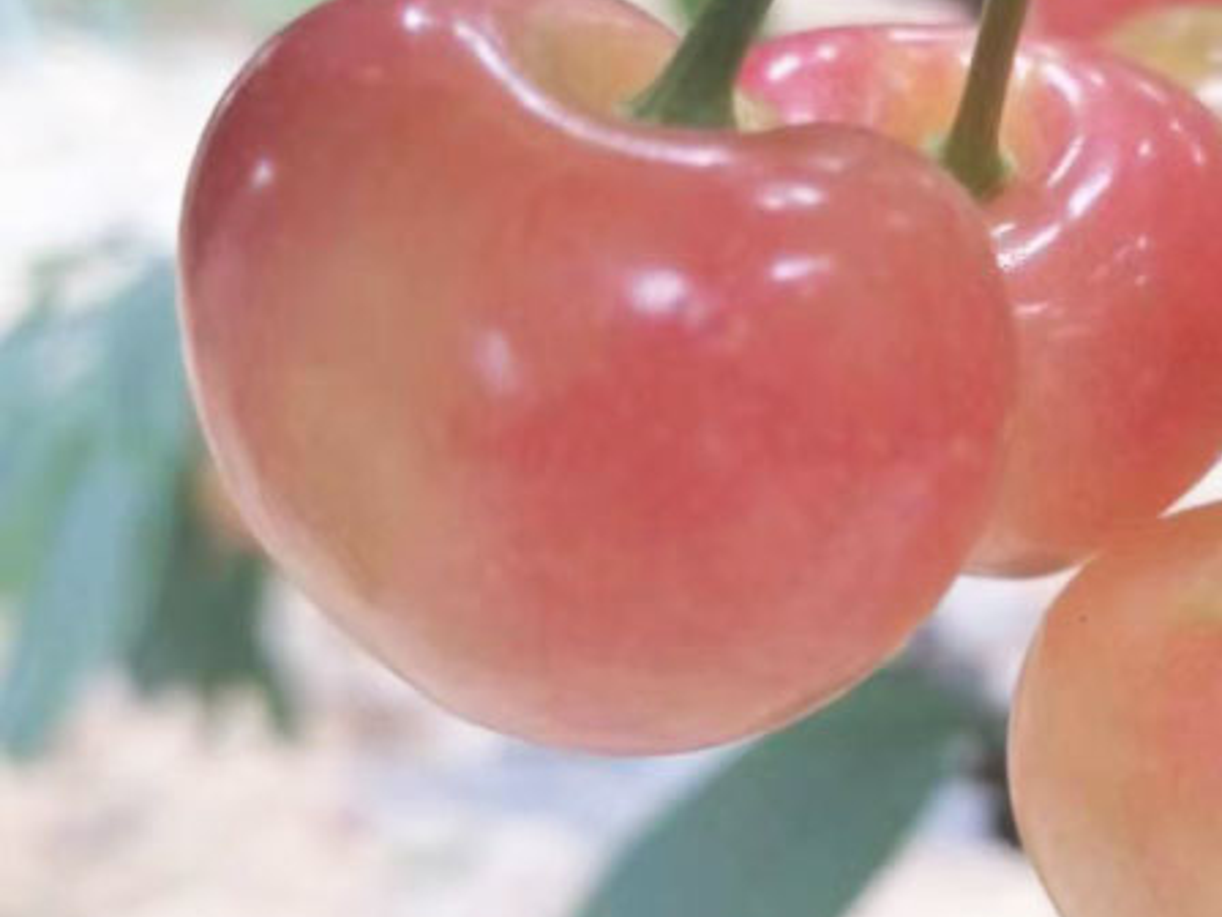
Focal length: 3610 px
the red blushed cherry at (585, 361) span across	1.0 inches
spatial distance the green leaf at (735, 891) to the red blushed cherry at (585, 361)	5.7 inches
